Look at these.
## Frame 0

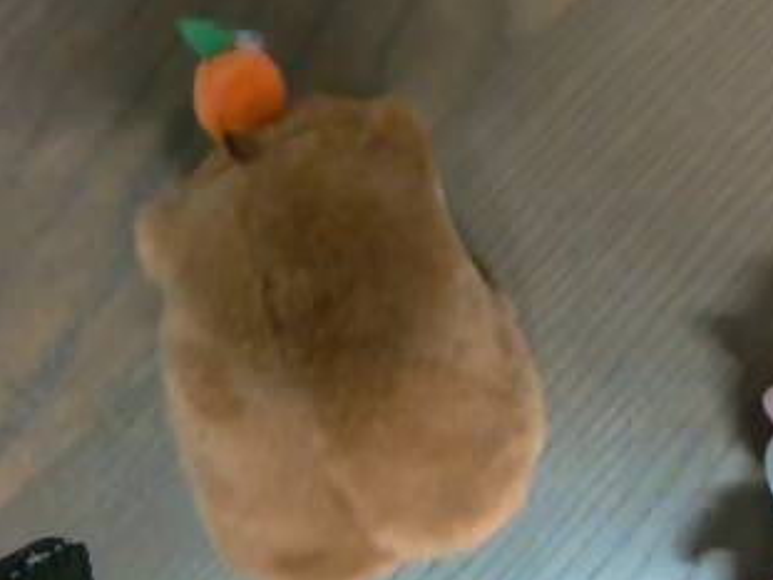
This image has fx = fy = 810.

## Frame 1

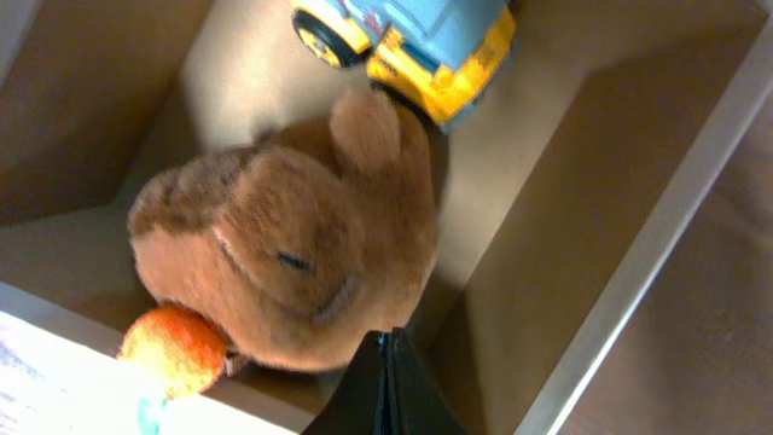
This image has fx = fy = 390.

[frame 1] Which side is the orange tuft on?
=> left
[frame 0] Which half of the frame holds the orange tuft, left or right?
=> left
